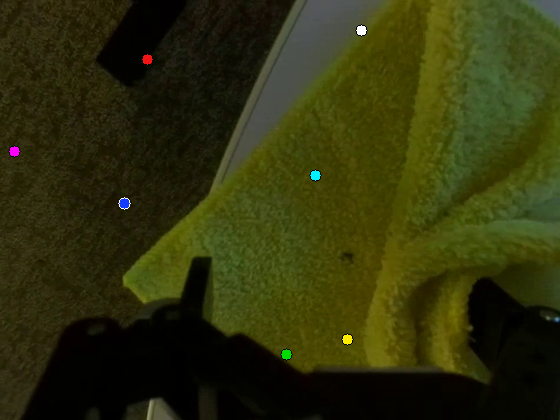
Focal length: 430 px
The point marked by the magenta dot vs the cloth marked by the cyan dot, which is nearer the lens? the cloth marked by the cyan dot
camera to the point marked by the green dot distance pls 19.5 cm
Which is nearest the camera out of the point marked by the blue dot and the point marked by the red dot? the point marked by the red dot
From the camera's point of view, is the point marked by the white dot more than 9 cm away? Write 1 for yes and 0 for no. 1
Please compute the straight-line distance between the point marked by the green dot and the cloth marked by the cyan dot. 8.5 cm
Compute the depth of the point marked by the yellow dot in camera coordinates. 19.3 cm
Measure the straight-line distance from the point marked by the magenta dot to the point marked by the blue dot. 25.5 cm
